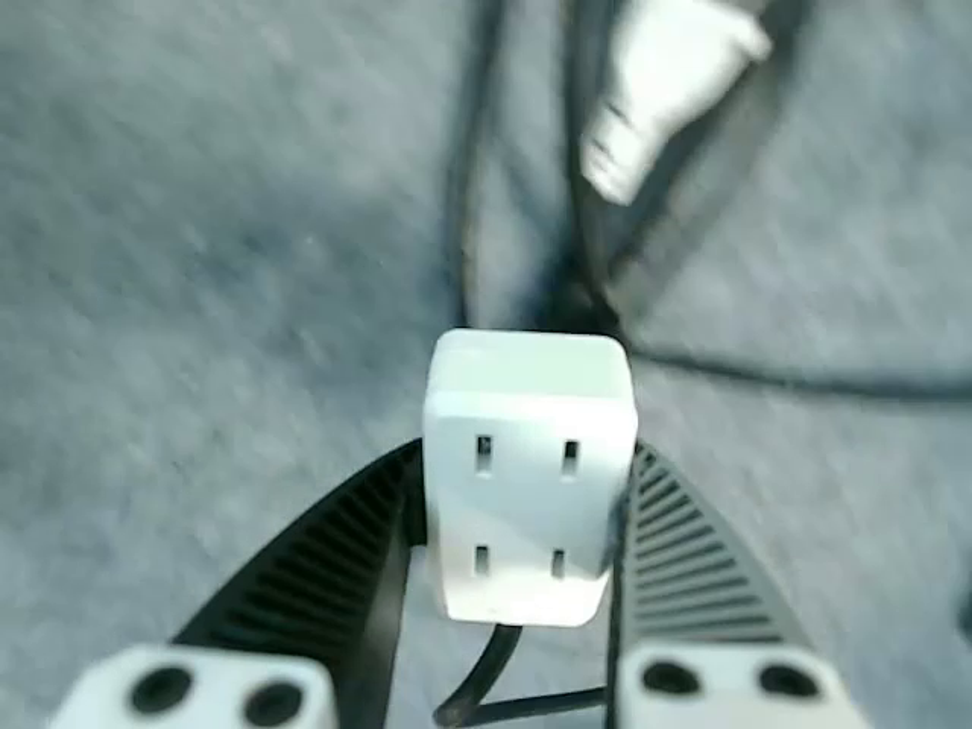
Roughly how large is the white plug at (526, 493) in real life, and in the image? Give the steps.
Actual size ≈ 5.8 cm
Endpoints: (520, 624), (534, 333)
Size in pixels = √((534 − 520)² + (624 − 333)²) = 291 px
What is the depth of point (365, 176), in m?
0.164
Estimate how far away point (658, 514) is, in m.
0.107
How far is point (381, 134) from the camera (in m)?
0.160
